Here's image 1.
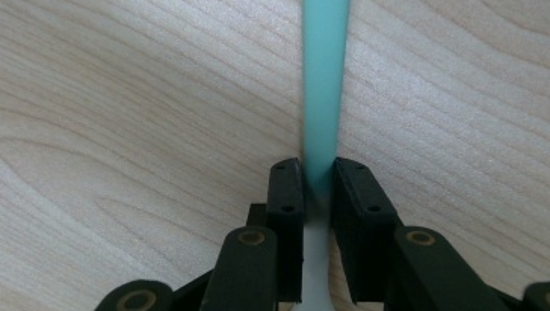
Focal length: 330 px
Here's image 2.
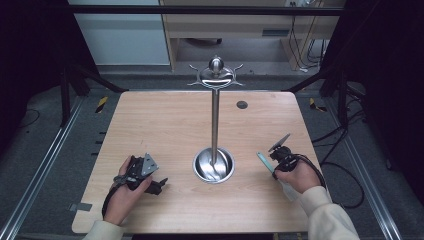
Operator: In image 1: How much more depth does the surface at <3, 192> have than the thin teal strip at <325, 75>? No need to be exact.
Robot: Roughly 3 cm
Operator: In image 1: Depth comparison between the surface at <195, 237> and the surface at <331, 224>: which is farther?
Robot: The surface at <195, 237>
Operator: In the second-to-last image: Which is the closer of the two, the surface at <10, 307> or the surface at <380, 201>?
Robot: The surface at <380, 201>
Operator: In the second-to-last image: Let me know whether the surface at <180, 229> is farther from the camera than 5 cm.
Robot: Yes
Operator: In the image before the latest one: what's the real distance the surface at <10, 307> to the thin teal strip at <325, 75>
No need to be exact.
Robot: Roughly 14 cm
